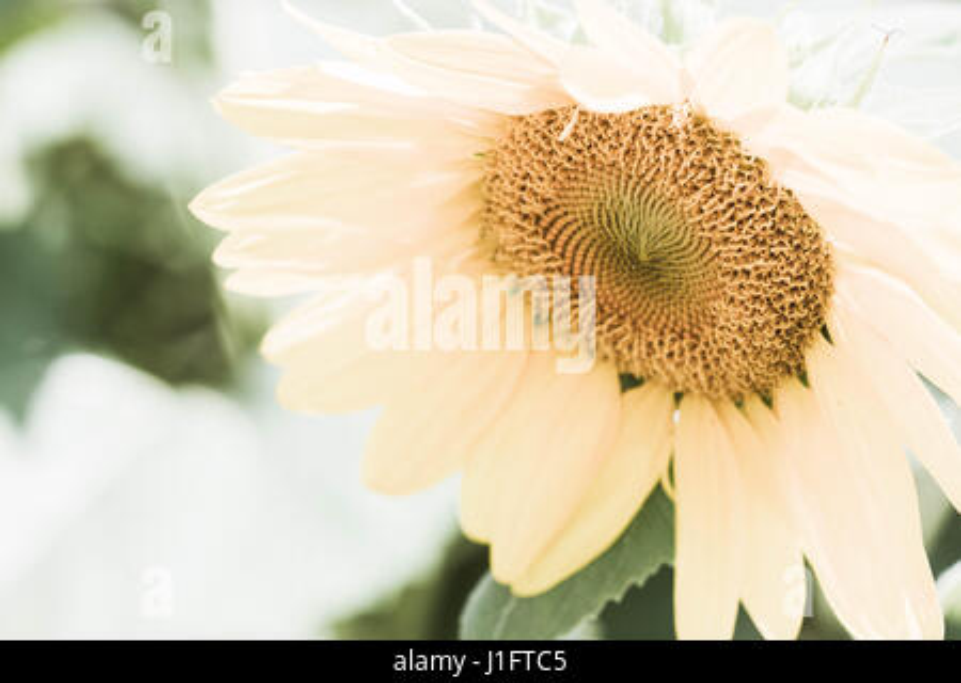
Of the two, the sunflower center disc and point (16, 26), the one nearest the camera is the sunflower center disc.
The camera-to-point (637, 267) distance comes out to 47.1 centimeters.
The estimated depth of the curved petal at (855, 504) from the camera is 44.0 centimeters.
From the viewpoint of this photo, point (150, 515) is 52.3 centimeters away.
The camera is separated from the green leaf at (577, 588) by 46.4 centimeters.
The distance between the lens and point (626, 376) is 49.1 centimeters.
